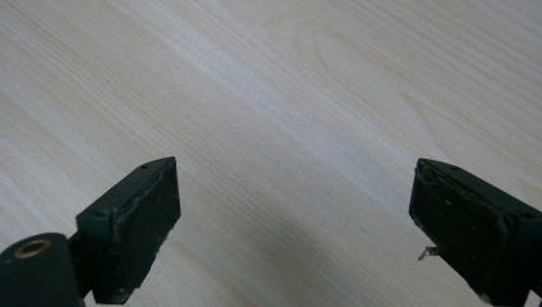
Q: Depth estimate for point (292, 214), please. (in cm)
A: Estimated at 14.7 centimeters.
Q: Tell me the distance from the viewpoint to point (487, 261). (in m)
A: It's roughly 0.063 meters from the lens.
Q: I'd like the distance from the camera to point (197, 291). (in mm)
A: Approximately 132 millimeters.
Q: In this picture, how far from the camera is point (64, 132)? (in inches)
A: That's 5.9 inches.
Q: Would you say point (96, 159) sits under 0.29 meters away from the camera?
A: Yes
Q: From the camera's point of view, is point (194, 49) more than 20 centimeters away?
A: No
